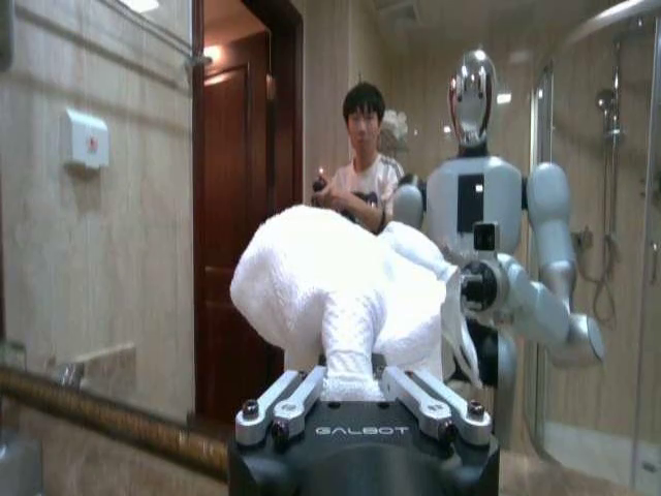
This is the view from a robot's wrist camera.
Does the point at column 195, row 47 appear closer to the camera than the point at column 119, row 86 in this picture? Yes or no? no
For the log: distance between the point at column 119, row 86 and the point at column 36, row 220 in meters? 0.36 metres
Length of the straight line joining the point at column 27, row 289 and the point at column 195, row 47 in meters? 0.81 metres
